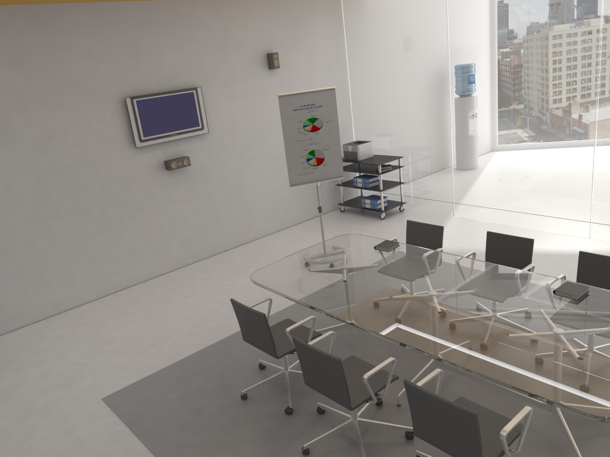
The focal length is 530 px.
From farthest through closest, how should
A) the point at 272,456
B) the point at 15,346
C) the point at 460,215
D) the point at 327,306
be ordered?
1. the point at 460,215
2. the point at 15,346
3. the point at 327,306
4. the point at 272,456

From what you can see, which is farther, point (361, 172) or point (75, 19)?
point (361, 172)

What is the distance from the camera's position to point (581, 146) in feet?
19.8

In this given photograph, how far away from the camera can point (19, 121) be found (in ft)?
18.0

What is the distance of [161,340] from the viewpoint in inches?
203

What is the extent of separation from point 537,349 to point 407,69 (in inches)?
213

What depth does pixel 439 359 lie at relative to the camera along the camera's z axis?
3035mm

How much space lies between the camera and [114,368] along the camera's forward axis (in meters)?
4.76

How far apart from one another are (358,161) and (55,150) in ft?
13.8

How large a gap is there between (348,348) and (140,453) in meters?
1.86

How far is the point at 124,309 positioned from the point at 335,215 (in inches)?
146

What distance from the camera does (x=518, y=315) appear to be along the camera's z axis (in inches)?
133

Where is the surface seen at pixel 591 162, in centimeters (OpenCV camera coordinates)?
(326, -76, 601)

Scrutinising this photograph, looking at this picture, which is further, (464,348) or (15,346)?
(15,346)

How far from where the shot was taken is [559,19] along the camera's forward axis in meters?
5.83

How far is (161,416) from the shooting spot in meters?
4.00

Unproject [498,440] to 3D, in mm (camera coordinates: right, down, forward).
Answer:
(1012, 1112, 2766)

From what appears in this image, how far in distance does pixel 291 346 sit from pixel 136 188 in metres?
3.44

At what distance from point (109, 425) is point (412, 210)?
5.52 m

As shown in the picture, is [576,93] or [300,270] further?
[576,93]

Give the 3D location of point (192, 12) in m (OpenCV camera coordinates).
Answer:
(-1.39, -2.67, 6.52)

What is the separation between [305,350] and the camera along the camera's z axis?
3235 millimetres

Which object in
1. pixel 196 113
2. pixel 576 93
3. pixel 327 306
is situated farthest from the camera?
pixel 196 113
